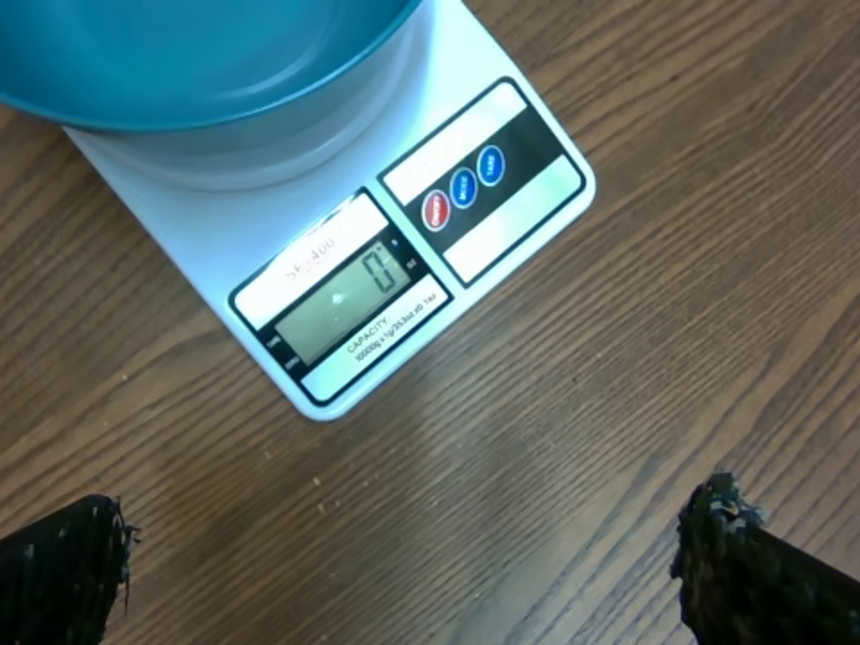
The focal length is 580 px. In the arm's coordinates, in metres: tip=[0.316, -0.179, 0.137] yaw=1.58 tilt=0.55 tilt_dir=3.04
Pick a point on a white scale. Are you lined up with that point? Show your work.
White scale: at (341, 235)
Where the gripper would land: (383, 439)
Offset right in the picture ≈ -0.017 m
Offset up in the picture ≈ 0.078 m
Picture right, in the arm's axes = (cos(yaw), sin(yaw)) = (cos(1.58), sin(1.58)) = (-0.009, 1.000)
Picture up, in the arm's axes = (-sin(yaw), cos(yaw)) = (-1.000, -0.009)
Move = offset right · picture right + offset up · picture up = -0.017 · (-0.009, 1.000) + 0.078 · (-1.000, -0.009) = (-0.078, -0.018) m
Goal = tip + move = (0.316, -0.179) + (-0.078, -0.018) = (0.238, -0.197) m
Length of the move = √((-0.078)² + (-0.018)²) = 0.080 m
Lined up (within 0.02 m)? 0.080 ≥ 0.02, so no
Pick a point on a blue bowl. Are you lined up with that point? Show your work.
Blue bowl: at (126, 65)
Where the gripper would land: (383, 439)
Offset right in the picture ≈ -0.093 m
Offset up in the picture ≈ 0.133 m
Picture right, in the arm's axes = (cos(yaw), sin(yaw)) = (cos(1.58), sin(1.58)) = (-0.009, 1.000)
Picture up, in the arm's axes = (-sin(yaw), cos(yaw)) = (-1.000, -0.009)
Move = offset right · picture right + offset up · picture up = -0.093 · (-0.009, 1.000) + 0.133 · (-1.000, -0.009) = (-0.132, -0.094) m
Goal = tip + move = (0.316, -0.179) + (-0.132, -0.094) = (0.184, -0.273) m
Length of the move = √((-0.132)² + (-0.094)²) = 0.162 m
Lined up (within 0.02 m)? 0.162 ≥ 0.02, so no
